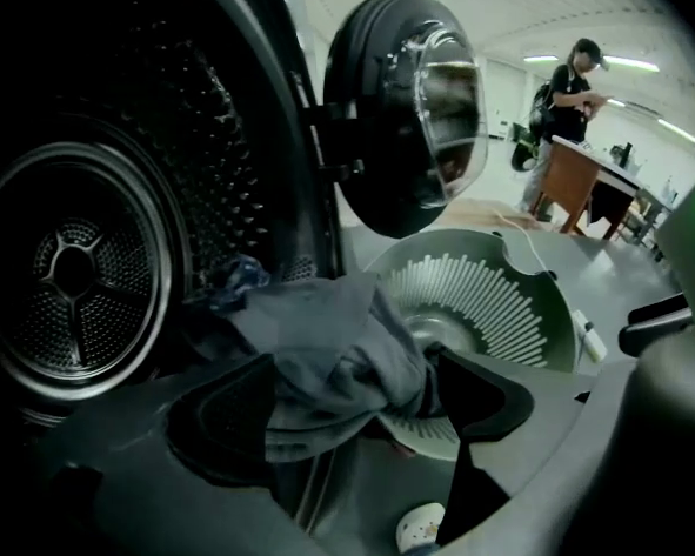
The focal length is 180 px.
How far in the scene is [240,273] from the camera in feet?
0.842

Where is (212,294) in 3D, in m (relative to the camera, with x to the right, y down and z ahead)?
(-0.205, 0.027, 0.237)

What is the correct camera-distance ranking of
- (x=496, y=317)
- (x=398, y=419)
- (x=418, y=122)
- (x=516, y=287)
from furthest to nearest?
(x=496, y=317) → (x=516, y=287) → (x=398, y=419) → (x=418, y=122)

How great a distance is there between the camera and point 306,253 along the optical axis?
22.2 centimetres

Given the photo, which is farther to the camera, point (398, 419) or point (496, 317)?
point (496, 317)

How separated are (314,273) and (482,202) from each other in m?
1.549

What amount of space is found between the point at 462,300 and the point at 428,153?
0.363m

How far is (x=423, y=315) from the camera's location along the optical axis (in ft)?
1.580

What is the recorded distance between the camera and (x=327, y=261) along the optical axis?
0.791ft

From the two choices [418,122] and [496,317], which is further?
[496,317]

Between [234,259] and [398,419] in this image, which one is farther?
[234,259]

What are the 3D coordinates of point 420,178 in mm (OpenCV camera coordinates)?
(96, -133, 205)

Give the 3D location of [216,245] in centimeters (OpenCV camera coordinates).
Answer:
(-30.4, -7.3, 36.2)

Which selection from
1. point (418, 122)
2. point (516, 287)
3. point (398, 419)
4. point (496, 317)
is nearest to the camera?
point (418, 122)

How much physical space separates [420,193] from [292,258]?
20.1cm

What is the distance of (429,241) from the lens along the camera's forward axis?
1.002ft

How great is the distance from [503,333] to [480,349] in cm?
10.3

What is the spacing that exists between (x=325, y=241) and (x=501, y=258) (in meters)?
0.324

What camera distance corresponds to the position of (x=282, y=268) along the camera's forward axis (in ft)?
0.732

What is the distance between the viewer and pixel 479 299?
14.05 inches

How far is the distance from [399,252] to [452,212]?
97.8cm

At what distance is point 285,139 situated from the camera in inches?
5.28

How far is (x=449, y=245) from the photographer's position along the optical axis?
0.309 metres
